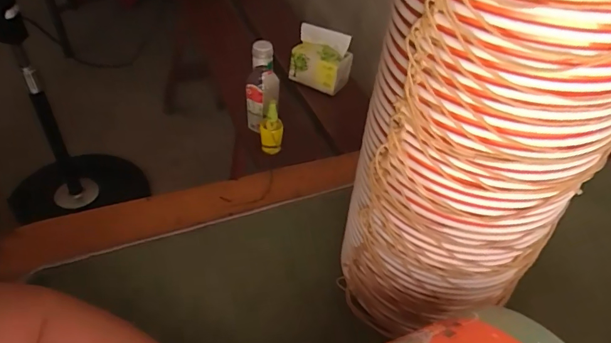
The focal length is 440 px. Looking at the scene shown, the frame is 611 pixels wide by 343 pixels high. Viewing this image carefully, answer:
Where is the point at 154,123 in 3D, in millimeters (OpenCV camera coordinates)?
(-613, -193, 1756)

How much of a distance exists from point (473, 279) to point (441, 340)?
0.087 metres

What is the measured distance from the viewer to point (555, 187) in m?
0.284

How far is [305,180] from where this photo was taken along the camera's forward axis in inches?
22.38

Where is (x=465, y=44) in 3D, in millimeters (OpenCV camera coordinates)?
(85, -68, 236)

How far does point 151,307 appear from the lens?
0.419 m

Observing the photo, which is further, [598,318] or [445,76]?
[598,318]

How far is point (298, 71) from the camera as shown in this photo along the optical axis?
1063 millimetres

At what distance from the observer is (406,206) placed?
0.323 m

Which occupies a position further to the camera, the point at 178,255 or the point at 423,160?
the point at 178,255

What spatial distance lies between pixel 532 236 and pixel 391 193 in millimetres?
107

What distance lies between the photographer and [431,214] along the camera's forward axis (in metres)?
0.312

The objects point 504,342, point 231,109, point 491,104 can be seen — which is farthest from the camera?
point 231,109

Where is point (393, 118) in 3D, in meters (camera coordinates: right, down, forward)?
(0.058, -0.035, 0.290)

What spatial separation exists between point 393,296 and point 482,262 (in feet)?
0.303

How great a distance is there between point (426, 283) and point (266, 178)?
0.264m

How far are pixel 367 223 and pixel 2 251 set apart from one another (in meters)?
0.410

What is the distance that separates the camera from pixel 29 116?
1.321 m

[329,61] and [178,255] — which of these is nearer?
[178,255]

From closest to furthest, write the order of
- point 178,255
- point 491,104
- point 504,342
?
1. point 491,104
2. point 504,342
3. point 178,255

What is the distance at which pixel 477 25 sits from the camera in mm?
224

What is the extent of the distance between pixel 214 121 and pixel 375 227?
1.422m

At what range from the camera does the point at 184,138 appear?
1745 mm
